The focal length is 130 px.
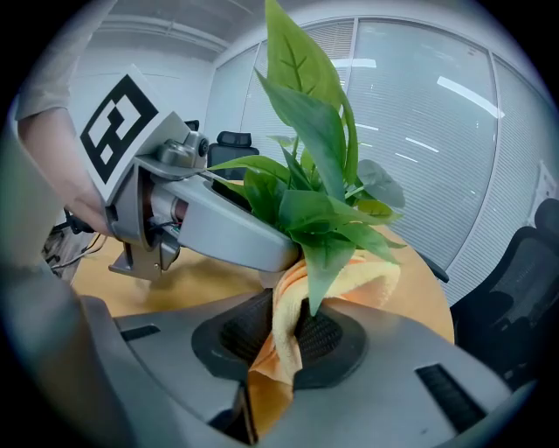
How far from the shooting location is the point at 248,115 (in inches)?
46.51

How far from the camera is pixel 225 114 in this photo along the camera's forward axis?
4.578ft

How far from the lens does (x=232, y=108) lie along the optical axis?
1.295m

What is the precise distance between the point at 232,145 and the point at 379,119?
1252 mm

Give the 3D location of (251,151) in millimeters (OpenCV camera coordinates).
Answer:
(-292, -689, 1178)

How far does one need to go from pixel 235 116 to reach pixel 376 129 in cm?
149.4

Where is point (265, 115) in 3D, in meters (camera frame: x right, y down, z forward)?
(-0.146, -1.022, 1.060)

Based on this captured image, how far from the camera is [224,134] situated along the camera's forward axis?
1.110 metres

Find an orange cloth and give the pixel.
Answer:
[286,302]

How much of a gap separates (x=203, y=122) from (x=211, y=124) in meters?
0.342

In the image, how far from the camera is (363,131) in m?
0.680

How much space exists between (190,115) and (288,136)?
1.988 meters

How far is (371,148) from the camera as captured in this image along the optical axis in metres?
0.686

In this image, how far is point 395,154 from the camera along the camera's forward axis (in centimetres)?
60.9

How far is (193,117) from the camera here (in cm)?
162.8
